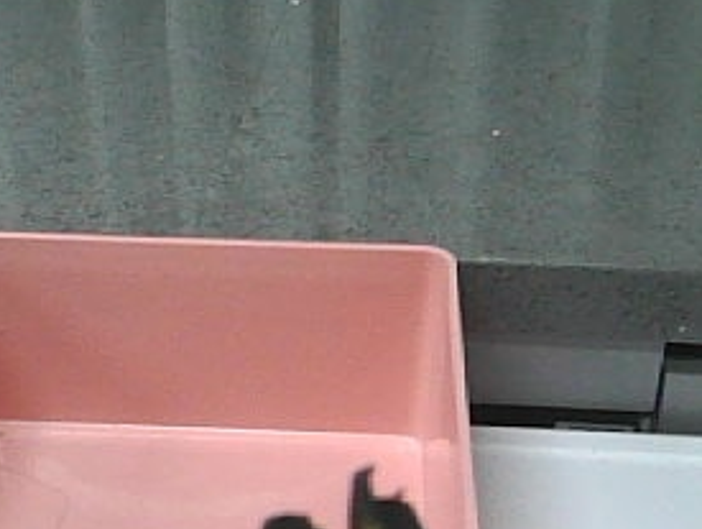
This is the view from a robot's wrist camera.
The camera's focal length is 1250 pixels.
(1) Range to point 215,512, in cm?
Solution: 55.8 cm
(2) Point 274,244 — depth, in cm?
Solution: 57.0 cm
(3) Quick sanity check: point 509,410 more than 50 cm out from the camera?
Solution: yes
(4) If I drew a straight line from point 509,410 to point 274,244, how long would it be, in cm?
Solution: 16.0 cm
(5) How far off is point 537,221 from whoever took this picture, in cm?
Solution: 62.9 cm
(6) Work out whether point 42,295 or point 407,159 is the more distant one.
Solution: point 407,159
